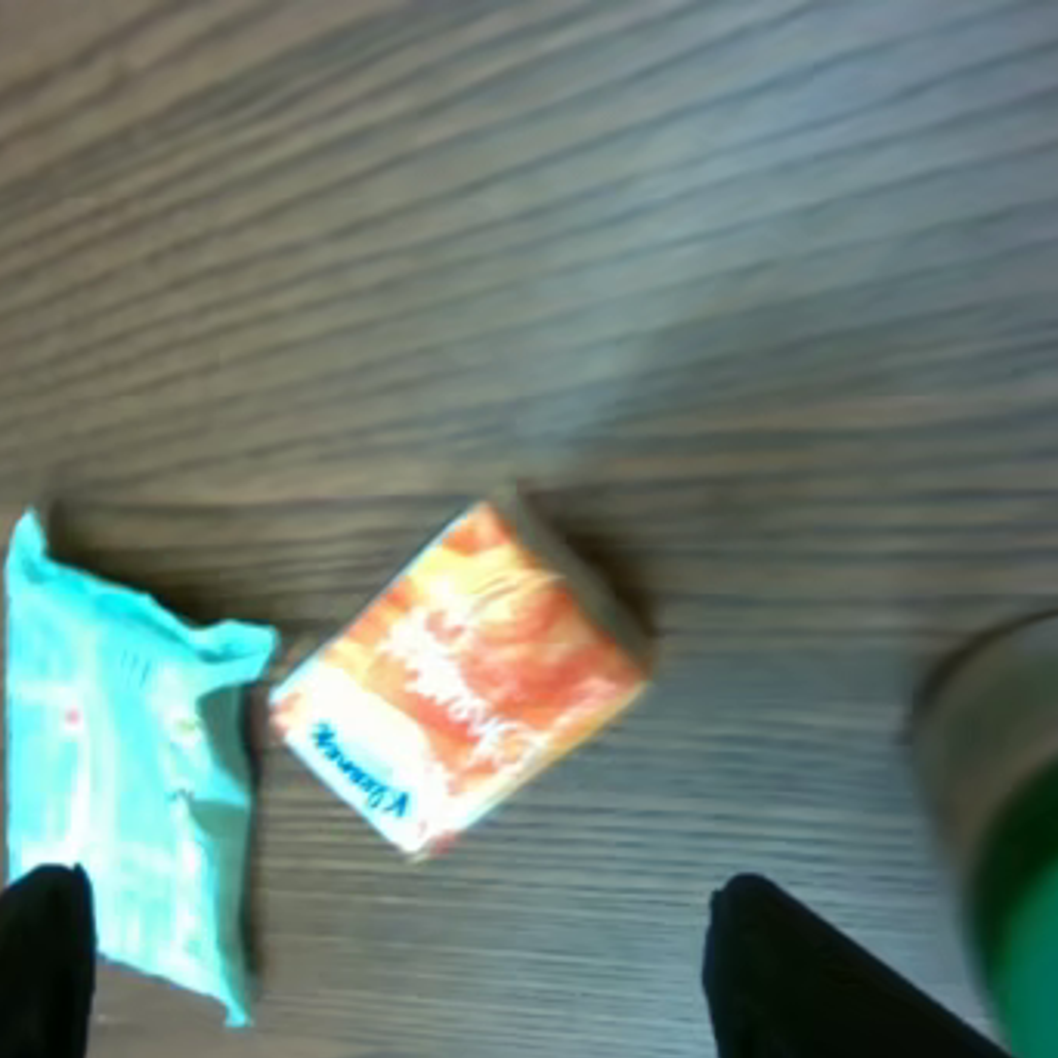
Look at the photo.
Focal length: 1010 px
Work out how far the small printed snack packet seen at (484, 666) is from the camera's viewpoint. [mm]
215 millimeters

What's the grasp width for the small printed snack packet seen at (484, 666) (mm)?
51 millimeters

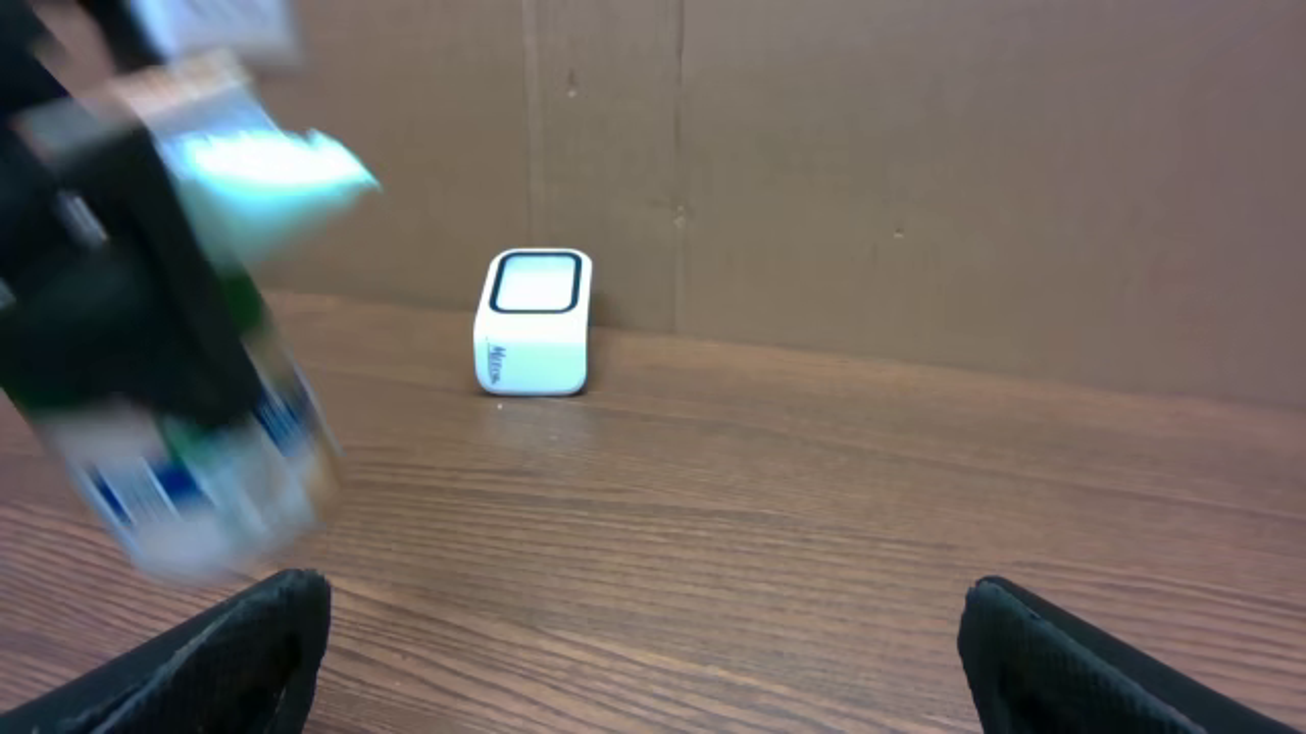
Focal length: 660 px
Work out how far the small white box-shaped plastic scanner is from the camera's viewpoint. [mm]
525 millimeters

What's the grasp width for the small white box-shaped plastic scanner (mm)?
87 millimeters

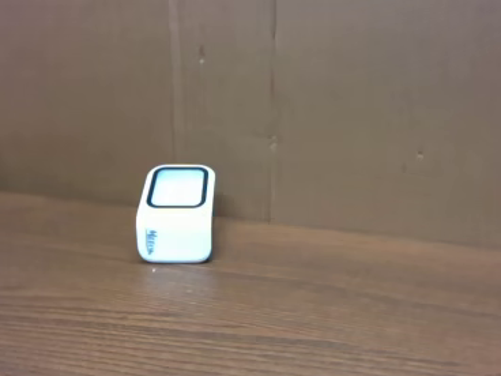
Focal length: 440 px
Work out how far the small white box-shaped plastic scanner is from the camera's viewpoint. [mm]
525 millimeters

